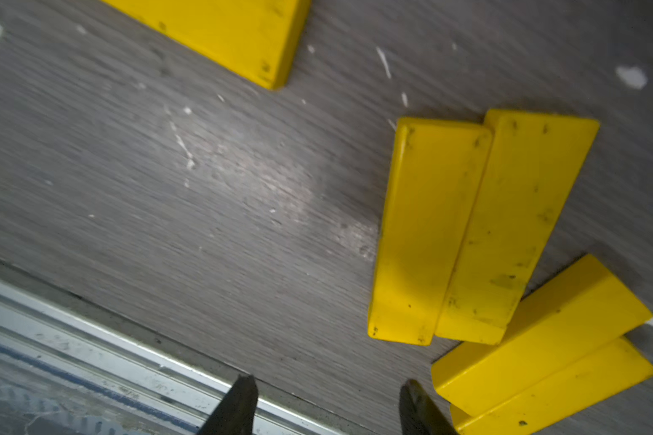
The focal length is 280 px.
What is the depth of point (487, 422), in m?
0.153
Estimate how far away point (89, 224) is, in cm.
14.6
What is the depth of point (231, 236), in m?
0.139
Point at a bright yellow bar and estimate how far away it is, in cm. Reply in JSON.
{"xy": [540, 148], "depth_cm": 9.3}
